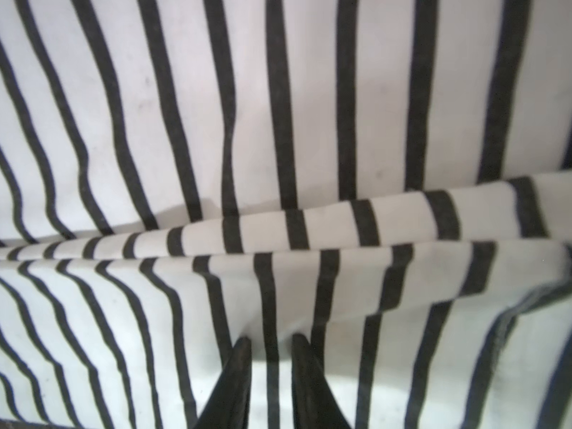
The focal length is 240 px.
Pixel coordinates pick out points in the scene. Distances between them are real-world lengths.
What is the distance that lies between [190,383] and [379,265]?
0.101 meters

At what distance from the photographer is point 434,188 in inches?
3.09

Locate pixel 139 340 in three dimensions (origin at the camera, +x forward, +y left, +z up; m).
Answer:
(0.109, 0.069, -0.055)

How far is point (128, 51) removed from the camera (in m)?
0.073

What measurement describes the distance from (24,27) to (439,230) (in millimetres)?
148

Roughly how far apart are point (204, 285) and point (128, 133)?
0.059 meters

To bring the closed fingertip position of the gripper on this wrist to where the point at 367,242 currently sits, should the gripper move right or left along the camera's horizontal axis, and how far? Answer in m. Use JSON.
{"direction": "right", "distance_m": 0.034}

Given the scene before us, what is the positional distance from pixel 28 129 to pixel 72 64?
0.106 ft

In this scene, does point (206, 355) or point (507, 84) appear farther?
point (206, 355)

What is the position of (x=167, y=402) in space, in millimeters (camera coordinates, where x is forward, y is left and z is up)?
(119, 61, -89)

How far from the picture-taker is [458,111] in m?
0.071

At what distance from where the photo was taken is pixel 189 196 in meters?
0.088

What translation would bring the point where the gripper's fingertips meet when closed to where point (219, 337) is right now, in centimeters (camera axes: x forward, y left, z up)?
(0.7, 2.2, 0.1)

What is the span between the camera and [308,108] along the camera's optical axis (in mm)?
75

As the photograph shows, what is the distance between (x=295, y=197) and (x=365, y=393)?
8.2cm

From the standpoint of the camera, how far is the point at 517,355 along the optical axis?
8.8 cm

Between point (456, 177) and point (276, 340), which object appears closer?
point (456, 177)

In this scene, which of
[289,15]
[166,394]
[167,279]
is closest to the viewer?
[289,15]

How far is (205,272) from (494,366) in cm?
11.0

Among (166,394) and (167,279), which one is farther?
(166,394)

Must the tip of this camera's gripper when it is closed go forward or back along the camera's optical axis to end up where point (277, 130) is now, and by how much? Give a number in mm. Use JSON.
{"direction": "back", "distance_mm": 17}

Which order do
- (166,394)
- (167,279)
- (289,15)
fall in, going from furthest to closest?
(166,394)
(167,279)
(289,15)

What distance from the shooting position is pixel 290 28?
68mm

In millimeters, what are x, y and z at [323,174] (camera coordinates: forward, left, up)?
(81, -12, 13)

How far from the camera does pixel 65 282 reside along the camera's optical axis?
100 millimetres

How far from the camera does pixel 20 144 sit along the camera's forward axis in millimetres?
87

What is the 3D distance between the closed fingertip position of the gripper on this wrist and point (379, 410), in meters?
0.053
